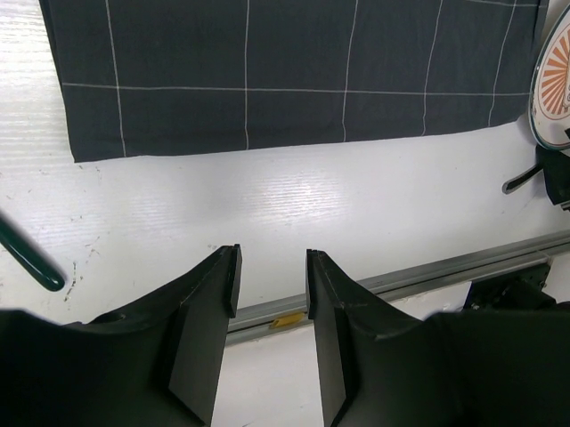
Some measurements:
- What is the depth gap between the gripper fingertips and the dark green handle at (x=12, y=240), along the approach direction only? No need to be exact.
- 70 mm
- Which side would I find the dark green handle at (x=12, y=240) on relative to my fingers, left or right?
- Left
